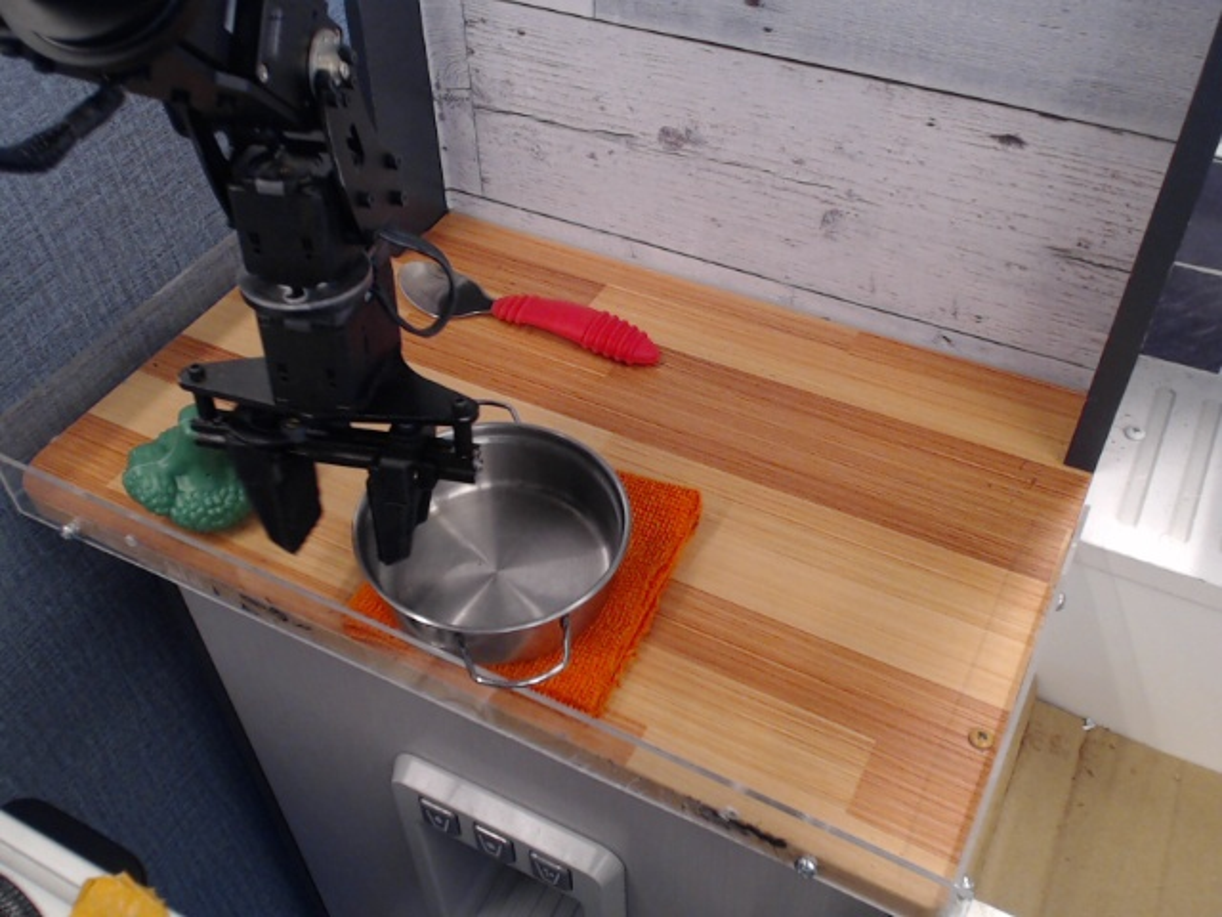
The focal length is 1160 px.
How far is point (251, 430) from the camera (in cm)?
38.9
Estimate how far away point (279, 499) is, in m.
0.402
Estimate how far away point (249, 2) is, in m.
0.273
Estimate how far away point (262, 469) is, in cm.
39.1
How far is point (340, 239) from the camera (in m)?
0.344
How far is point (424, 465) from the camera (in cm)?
38.9
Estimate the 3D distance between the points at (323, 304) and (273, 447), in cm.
7.2
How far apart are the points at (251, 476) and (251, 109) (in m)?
0.144
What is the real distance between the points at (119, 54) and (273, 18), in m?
0.054
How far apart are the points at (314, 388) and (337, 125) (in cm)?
9.0
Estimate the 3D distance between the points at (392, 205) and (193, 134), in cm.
6.3
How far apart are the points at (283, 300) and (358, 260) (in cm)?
3.0
